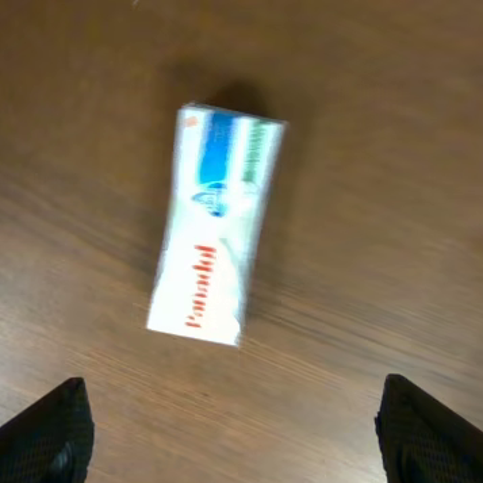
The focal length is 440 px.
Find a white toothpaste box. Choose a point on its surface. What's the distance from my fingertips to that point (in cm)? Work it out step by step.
Where the fingertips would meet: pixel (235, 400), depth ≈ 9.5 cm
White toothpaste box: pixel (213, 223), depth ≈ 22.3 cm
Ahead = object depth - fingertip depth = 22.3 - 9.5 = 12.8 cm
Right of the fingertips ≈ -1.3 cm
Down from the fingertips ≈ -4.4 cm
Straight-line distance = √(ahead² + right² + down²) = √(12.8² + (-1.3)² + (-4.4)²) = 13.6 cm
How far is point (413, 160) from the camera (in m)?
0.248
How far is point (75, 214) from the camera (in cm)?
25.9
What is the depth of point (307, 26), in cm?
23.7
